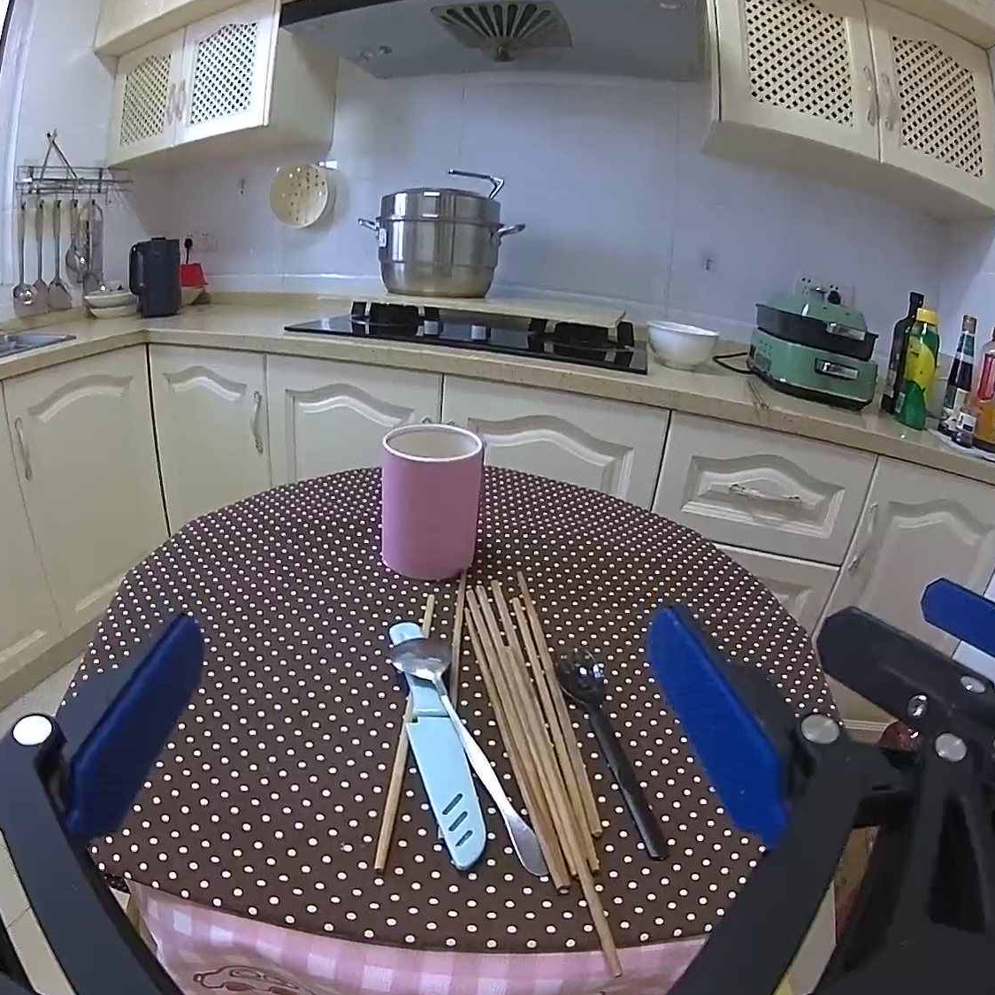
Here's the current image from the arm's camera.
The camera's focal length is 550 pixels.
[request] With scissors working down from the picture's top, which of the pink cup or the black spoon @ (x=604, y=735) do they reach first?
1. the black spoon
2. the pink cup
[reply] 2.
[request] Moving the black spoon @ (x=604, y=735) only sideways to close the gap with the pink cup, does it go left or right?
1. left
2. right
[reply] 1.
[request] If I crop a thin strip at a time from the right side, which of the pink cup or the black spoon @ (x=604, y=735) stays in the picture longer?
1. the pink cup
2. the black spoon
[reply] 1.
